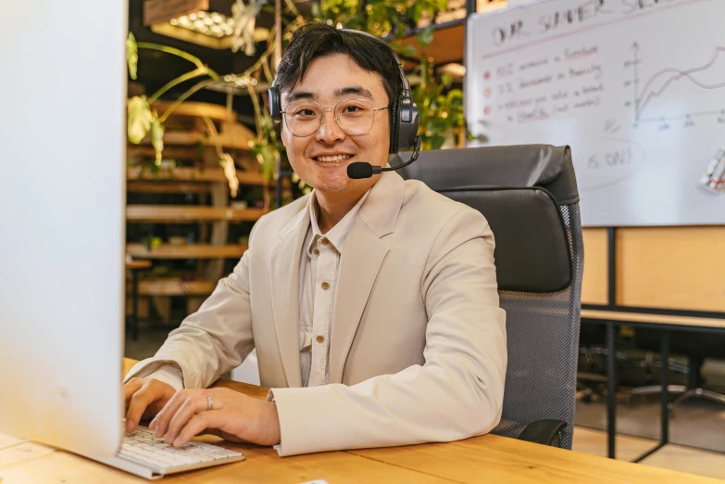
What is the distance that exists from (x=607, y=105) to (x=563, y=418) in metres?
1.67

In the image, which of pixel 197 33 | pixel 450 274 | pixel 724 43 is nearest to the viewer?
pixel 450 274

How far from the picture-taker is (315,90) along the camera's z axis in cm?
118

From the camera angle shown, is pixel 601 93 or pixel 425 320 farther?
pixel 601 93

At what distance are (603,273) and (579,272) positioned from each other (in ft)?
4.80

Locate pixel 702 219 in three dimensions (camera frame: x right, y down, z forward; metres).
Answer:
(1.21, -0.08, 2.23)

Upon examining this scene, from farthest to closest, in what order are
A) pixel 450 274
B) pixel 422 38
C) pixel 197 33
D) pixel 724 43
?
1. pixel 197 33
2. pixel 422 38
3. pixel 724 43
4. pixel 450 274

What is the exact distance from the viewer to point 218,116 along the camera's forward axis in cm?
668

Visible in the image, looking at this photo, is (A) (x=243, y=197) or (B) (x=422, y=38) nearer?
(B) (x=422, y=38)

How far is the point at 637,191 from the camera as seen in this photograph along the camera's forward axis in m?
2.39

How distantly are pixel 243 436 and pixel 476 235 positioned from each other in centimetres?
56

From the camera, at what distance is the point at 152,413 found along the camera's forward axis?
89 cm

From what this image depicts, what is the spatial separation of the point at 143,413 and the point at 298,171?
569mm

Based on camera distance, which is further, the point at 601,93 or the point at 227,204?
the point at 227,204

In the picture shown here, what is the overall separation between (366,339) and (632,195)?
1.68 m

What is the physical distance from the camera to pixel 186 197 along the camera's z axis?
653cm

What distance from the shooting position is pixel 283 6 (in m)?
3.98

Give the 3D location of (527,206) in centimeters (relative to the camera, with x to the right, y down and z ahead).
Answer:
(32, -7, 123)

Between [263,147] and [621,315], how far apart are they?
7.04ft

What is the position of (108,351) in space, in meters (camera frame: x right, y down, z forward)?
(-0.21, 0.09, 0.52)

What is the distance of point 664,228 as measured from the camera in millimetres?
2359

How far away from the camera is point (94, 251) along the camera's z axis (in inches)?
20.6

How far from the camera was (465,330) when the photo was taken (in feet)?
3.08
